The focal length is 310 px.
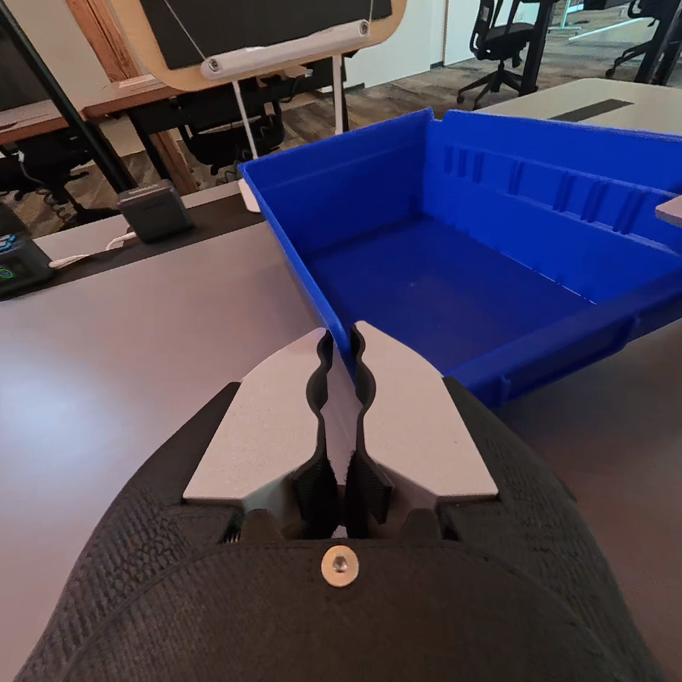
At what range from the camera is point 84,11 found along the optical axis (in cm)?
174.9

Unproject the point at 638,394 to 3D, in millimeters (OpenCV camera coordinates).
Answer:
(190, 35, 198)

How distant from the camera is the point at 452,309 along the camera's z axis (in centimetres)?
25.3

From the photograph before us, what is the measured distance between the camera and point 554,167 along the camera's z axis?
23.1 cm

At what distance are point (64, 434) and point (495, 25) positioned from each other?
414.1cm

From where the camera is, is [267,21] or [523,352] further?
[267,21]

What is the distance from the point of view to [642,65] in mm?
2294

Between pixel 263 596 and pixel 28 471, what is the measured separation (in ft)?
0.958

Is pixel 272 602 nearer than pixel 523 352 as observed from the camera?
Yes

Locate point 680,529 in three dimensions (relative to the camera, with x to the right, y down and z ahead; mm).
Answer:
(166, 93, 149)

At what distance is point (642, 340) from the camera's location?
0.738ft

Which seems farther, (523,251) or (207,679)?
(523,251)

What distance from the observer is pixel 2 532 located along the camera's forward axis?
19.9 cm

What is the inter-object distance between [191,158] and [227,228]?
134.64 inches

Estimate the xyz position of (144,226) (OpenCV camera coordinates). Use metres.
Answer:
(-0.271, -0.157, 0.437)

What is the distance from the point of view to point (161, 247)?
1.448ft

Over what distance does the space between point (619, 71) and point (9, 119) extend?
4526 millimetres

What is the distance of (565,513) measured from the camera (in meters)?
0.059

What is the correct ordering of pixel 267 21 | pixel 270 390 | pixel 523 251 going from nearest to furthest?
pixel 270 390, pixel 523 251, pixel 267 21

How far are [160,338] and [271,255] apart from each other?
15.7cm

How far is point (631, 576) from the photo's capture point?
140 millimetres

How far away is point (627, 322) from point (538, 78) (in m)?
4.425

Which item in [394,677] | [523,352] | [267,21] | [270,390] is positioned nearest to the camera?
[394,677]
